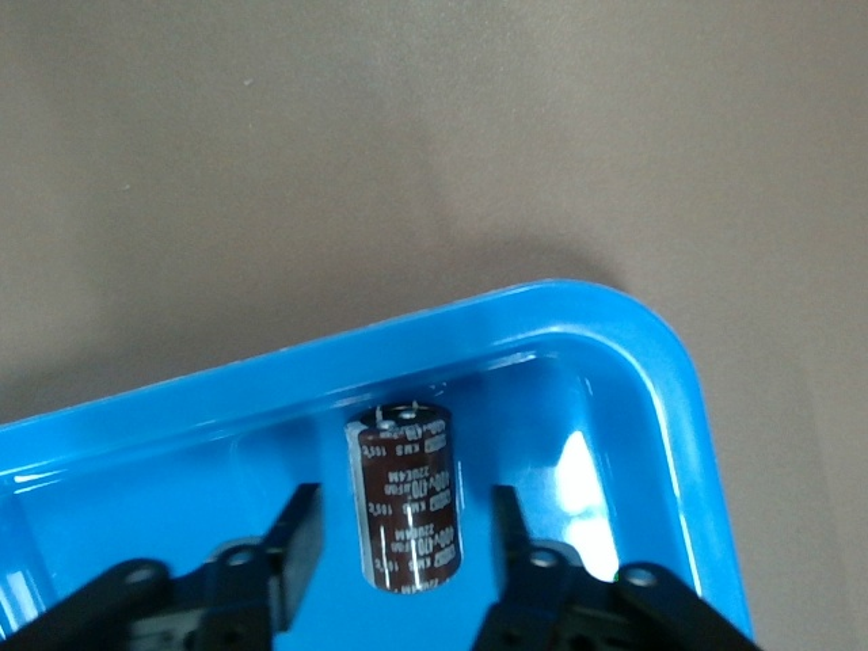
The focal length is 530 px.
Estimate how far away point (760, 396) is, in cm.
15.9
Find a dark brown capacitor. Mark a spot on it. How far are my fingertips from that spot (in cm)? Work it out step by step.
Where the fingertips would meet: at (405, 530), depth: about 16.4 cm
Dark brown capacitor: at (403, 507), depth: about 13.7 cm
Ahead = object depth - fingertip depth = 13.7 - 16.4 = -2.7 cm
Right of the fingertips: about 0.1 cm
Down from the fingertips: about -1.6 cm
Distance = sqrt(ahead^2 + right^2 + down^2) = sqrt((-2.7)^2 + 0.1^2 + (-1.6)^2) = 3.1 cm
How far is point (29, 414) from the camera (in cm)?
17.3
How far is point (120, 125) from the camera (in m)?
0.158
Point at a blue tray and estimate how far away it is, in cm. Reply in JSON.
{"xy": [651, 380], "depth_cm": 12.6}
